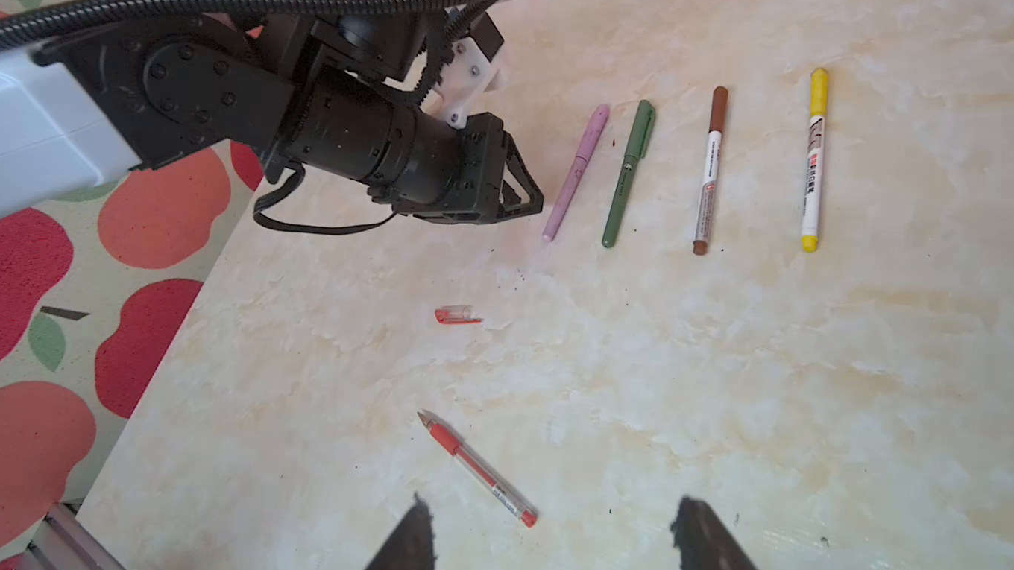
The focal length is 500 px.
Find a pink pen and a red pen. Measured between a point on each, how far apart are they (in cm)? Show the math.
Pink pen: at (604, 110), depth ≈ 48.1 cm
Red pen: at (435, 427), depth ≈ 41.0 cm
Offset in the image plane ≈ 29.8 cm
Depth offset = 48.1 − 41.0 = 7.1 cm
Straight-line distance = √(offset in the image plane² + depth offset²) = √(29.8² + 7.1²) = 30.6 cm
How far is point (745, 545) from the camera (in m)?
0.288
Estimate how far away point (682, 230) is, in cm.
39.5
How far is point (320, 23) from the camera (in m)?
0.256
